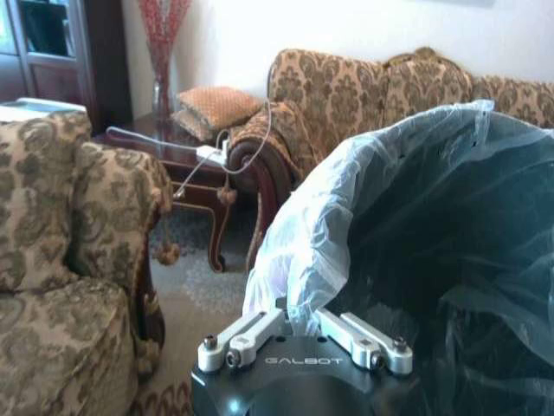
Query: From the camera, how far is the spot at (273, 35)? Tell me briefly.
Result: Around 2.02 m.
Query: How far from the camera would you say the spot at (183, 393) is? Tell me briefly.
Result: Roughly 1.11 m.
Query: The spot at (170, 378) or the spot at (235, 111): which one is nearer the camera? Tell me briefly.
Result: The spot at (170, 378), it seems.
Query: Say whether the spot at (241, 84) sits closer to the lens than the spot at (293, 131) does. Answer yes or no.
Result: no
